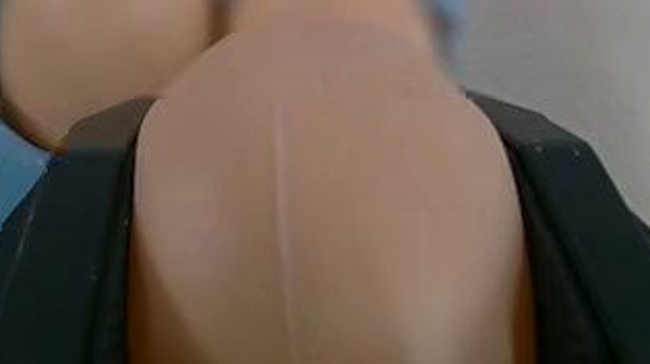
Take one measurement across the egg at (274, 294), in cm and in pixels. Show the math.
True size ~ 3.3 cm
Opposite edges: (129, 294), (530, 294)
Apparent size = 530 - 129 = 401 px
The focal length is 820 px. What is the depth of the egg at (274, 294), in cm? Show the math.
Depth = focal length * true size / apparent size = 820 * 3.3 / 401 = 6.7 cm
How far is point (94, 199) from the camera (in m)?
0.07
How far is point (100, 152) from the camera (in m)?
0.07
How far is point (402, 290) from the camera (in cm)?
6.3
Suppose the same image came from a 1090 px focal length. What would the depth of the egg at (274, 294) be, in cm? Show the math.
Depth = focal length * true size / apparent size = 1090 * 3.3 / 401 = 9.0 cm
